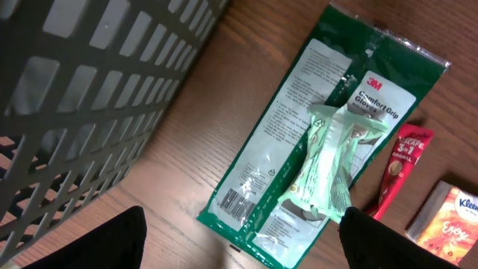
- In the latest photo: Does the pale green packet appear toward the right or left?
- right
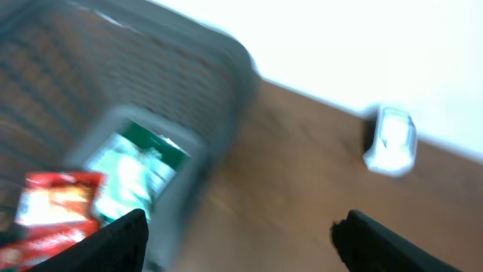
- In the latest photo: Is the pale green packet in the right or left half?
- left
